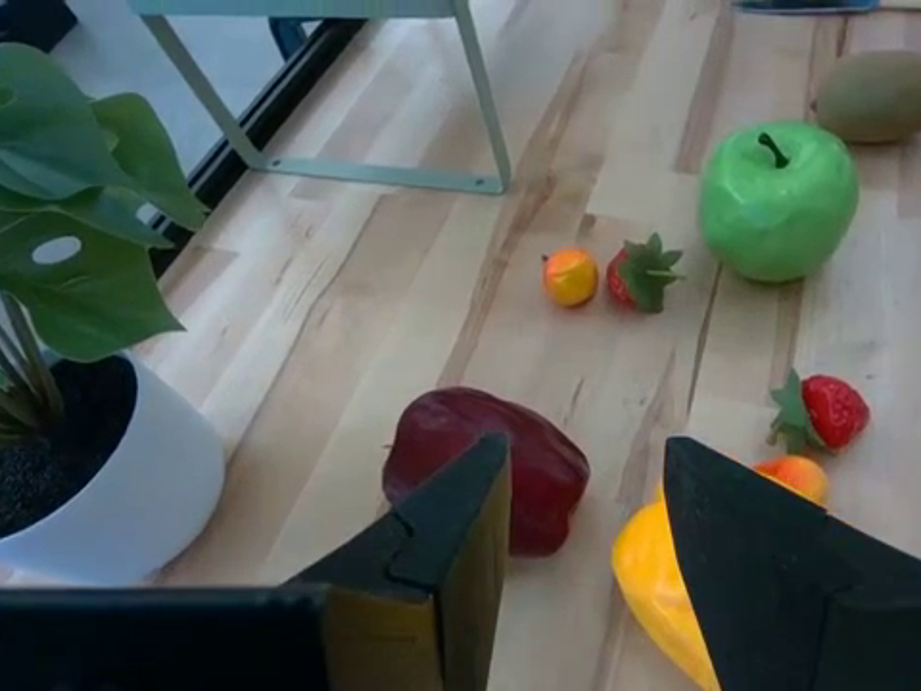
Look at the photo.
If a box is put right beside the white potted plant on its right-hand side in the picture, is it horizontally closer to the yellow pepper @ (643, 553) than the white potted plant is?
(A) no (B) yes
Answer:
B
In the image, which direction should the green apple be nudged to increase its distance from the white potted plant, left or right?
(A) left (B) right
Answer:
B
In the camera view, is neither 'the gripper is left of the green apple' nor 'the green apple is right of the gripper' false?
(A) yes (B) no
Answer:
A
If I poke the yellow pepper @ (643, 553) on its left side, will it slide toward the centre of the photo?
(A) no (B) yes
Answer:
A
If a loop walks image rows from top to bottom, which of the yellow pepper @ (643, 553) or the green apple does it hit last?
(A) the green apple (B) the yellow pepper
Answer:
B
